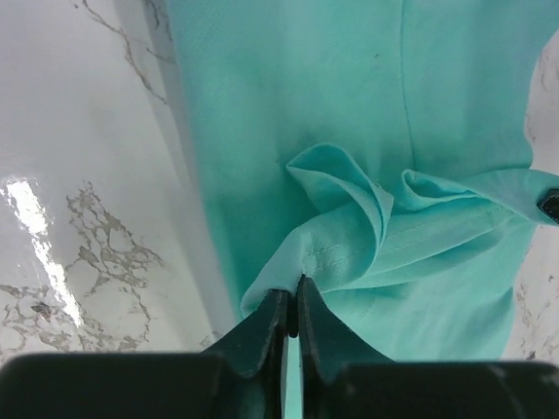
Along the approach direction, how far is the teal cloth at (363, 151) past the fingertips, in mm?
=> 75 millimeters.
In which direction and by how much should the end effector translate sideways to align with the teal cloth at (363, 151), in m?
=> 0.036 meters right.
